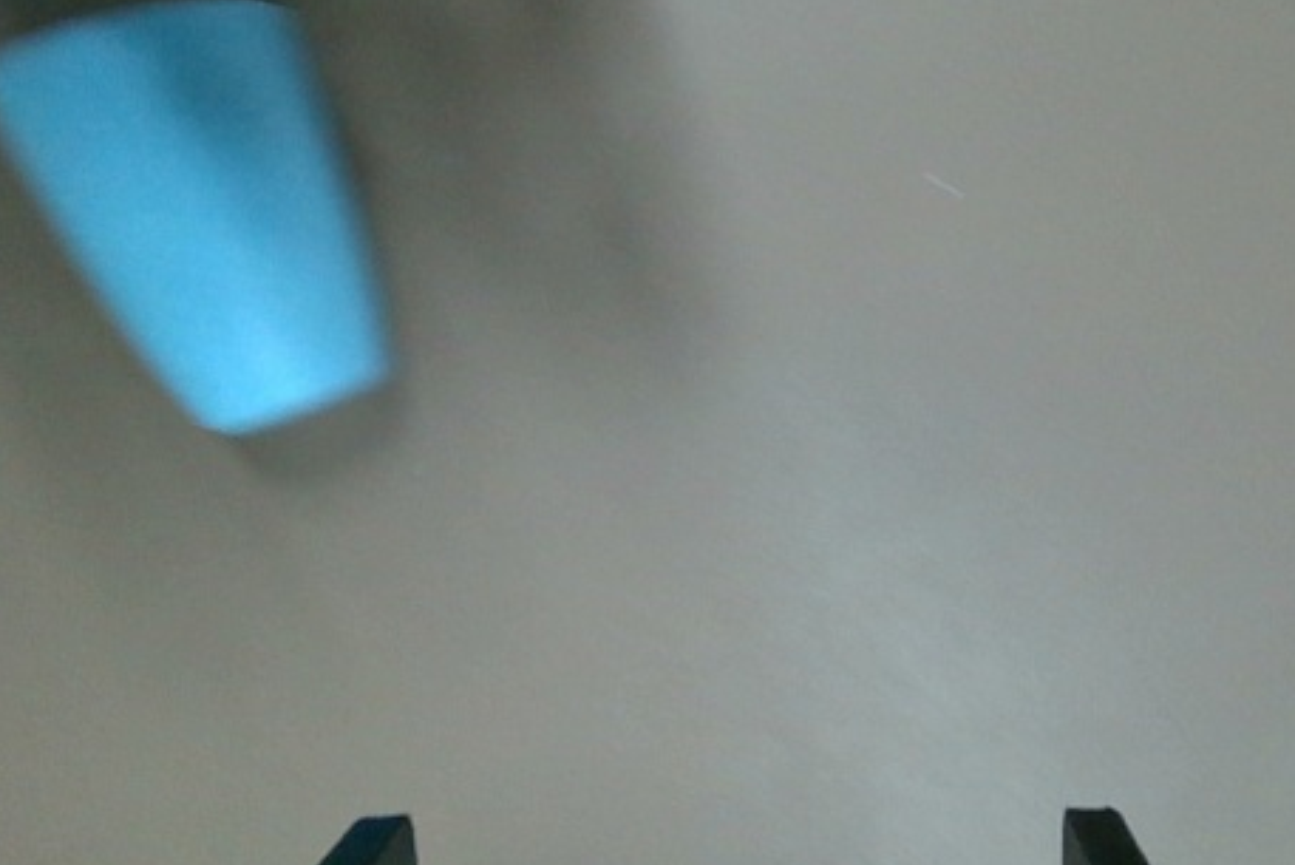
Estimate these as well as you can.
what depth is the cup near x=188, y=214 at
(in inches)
It's 11.0 inches away.
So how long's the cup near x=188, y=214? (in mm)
Approximately 111 millimeters.
